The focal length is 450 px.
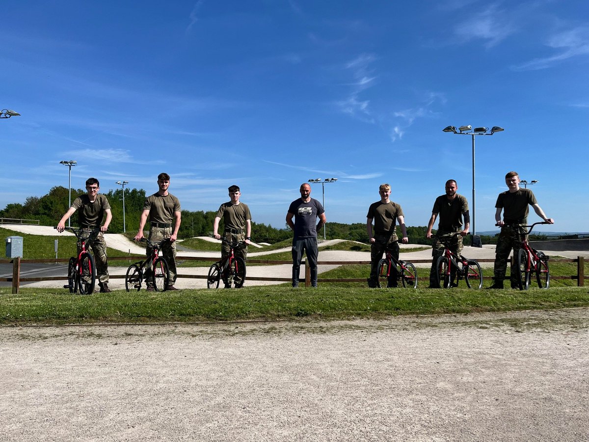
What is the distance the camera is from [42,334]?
562 cm

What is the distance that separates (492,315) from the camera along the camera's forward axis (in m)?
6.44

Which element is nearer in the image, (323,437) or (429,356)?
(323,437)

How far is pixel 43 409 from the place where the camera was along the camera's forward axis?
3121 mm

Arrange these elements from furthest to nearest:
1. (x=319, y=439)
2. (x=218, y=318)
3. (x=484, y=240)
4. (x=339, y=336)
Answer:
(x=484, y=240)
(x=218, y=318)
(x=339, y=336)
(x=319, y=439)

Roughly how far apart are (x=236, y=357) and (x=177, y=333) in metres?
1.44

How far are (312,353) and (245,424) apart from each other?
172 cm

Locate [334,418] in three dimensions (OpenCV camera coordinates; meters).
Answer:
(0.26, 1.29, 2.90)

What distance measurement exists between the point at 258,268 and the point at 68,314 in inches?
654

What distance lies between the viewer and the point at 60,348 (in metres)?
4.89

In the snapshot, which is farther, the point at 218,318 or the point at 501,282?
the point at 501,282

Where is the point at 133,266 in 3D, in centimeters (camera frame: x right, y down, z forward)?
(-321, 90, 889)

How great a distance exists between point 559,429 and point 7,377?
4280 mm

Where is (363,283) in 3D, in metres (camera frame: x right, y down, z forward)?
(2.40, 2.16, 15.39)

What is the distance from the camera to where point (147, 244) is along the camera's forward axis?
866 cm

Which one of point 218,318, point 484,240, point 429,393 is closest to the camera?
point 429,393

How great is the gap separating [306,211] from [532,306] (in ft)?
13.8

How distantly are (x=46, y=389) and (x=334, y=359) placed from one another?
2459mm

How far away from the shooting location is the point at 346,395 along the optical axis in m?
3.30

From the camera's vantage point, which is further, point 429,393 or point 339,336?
point 339,336

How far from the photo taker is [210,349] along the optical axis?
4.69m

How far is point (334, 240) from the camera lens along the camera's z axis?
36062mm

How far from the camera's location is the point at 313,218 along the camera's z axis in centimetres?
885
